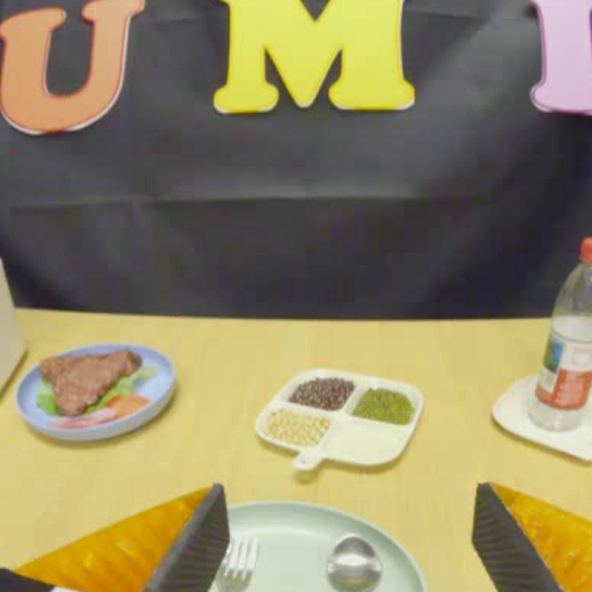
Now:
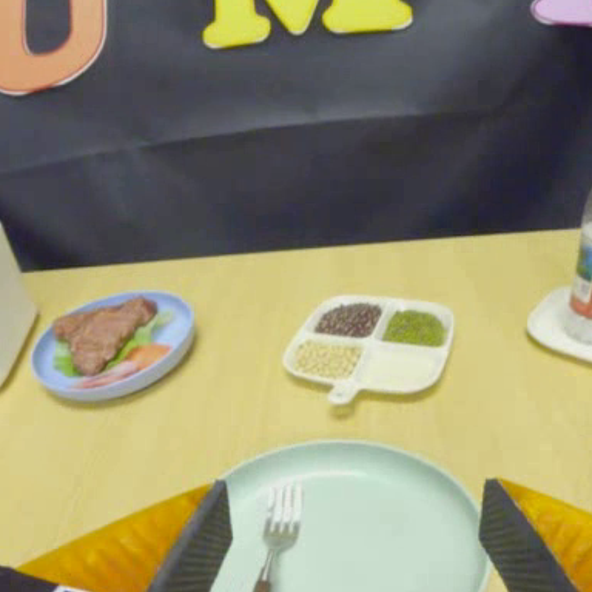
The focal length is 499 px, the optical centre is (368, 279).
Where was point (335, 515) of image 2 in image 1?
[286, 568]
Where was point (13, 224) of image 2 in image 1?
[12, 260]
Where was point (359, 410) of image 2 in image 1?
[321, 477]
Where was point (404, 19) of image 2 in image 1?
[407, 100]
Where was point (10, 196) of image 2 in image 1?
[12, 232]
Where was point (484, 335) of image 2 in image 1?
[450, 417]
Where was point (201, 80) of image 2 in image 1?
[207, 143]
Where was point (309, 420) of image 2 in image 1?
[272, 481]
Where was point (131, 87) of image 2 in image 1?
[141, 140]
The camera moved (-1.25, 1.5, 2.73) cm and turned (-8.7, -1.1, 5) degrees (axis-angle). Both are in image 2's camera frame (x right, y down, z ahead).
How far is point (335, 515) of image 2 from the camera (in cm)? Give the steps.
In image 1: (286, 568)
Lens distortion: too large to triangulate
Estimated depth ≈ 31.0 cm
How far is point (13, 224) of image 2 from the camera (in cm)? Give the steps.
In image 1: (12, 260)
Lens distortion: too large to triangulate
Estimated depth ≈ 76.4 cm
